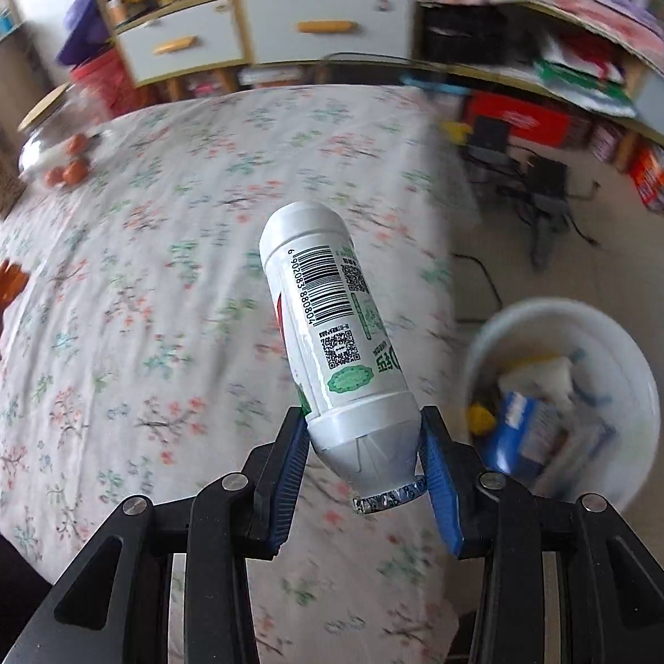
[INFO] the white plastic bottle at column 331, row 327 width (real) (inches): 1.3
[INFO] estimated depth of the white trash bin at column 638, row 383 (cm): 23.1
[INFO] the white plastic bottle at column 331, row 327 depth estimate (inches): 4.2
